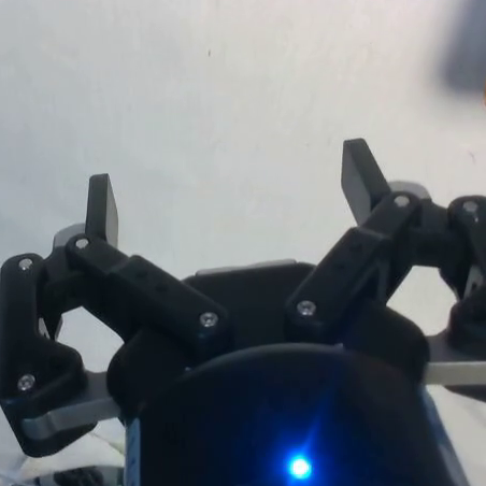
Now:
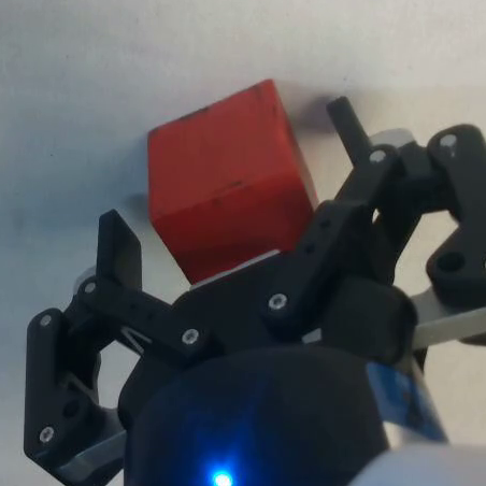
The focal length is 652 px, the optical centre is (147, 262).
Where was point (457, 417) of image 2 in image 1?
[339, 107]
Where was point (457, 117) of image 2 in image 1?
out of view
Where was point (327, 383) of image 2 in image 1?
on the gripper
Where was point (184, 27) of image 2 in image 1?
out of view
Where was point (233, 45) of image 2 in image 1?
out of view
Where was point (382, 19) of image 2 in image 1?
out of view
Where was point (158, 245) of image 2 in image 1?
out of view
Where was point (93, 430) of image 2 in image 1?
moved
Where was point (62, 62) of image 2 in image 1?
out of view
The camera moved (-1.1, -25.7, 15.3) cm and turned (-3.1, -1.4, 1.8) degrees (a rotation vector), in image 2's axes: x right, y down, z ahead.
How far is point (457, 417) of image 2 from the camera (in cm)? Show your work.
Same point in image 1: (339, 107)
Lens distortion: small
Corrected for the turn = (339, 107) rotated by (3.1, 1.4, -1.8) degrees = (354, 61)
Parallax in y = 61 − 417 = -356 px
Pixels from centre = 61 − 262 = -201 px
Depth = (focal length × move down − pixels from centre × move ahead) / parallax = (652 × (-25.7) − (-201) × 15.3) / (-356) = (-16756.4 − (-3075.3)) / (-356) = -13681.1 / (-356) = 38.4 cm
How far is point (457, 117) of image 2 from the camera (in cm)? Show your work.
Same point in image 1: out of view, so can't triangulate
Estimated depth ≈ 24.2 cm
